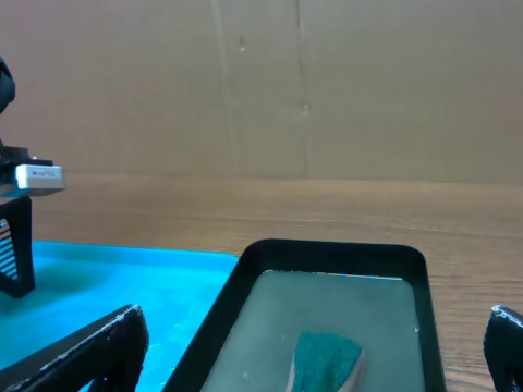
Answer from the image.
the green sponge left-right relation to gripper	right
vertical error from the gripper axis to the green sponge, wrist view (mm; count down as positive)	+153
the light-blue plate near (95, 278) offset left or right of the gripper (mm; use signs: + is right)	-260
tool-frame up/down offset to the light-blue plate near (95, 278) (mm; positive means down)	+191
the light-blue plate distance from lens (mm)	415
